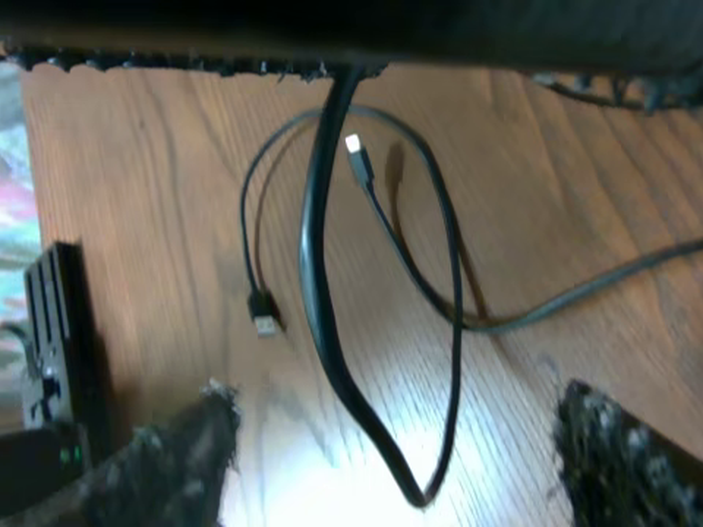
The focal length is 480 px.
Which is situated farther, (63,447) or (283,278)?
(63,447)

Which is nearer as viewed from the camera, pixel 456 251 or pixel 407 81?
pixel 456 251

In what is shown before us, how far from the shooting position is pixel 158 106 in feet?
1.48

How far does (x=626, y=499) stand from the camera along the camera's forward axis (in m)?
0.07

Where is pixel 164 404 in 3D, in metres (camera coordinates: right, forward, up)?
(-0.144, 0.378, -0.110)

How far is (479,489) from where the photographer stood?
23.5 centimetres

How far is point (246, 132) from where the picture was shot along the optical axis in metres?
0.38

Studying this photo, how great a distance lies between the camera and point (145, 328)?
40.7cm

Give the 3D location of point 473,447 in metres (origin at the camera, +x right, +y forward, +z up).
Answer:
(0.063, 0.240, -0.094)

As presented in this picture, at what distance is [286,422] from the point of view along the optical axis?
309 mm

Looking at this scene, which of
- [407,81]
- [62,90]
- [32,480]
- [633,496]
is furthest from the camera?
[62,90]

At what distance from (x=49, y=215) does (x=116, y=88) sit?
0.16 meters

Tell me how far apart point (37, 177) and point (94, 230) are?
0.511 feet

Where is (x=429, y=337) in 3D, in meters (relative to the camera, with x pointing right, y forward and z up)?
(0.044, 0.263, -0.041)

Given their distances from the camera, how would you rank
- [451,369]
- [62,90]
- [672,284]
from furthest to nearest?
[62,90]
[451,369]
[672,284]

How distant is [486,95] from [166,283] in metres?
0.29

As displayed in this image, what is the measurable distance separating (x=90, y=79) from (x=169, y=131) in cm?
18.1

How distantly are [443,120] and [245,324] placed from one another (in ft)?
0.63

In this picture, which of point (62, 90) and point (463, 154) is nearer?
point (463, 154)

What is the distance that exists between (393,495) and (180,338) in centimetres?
20.8

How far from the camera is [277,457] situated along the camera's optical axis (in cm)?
30.8

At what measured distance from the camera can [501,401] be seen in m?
0.24

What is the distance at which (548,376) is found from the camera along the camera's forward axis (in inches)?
8.86
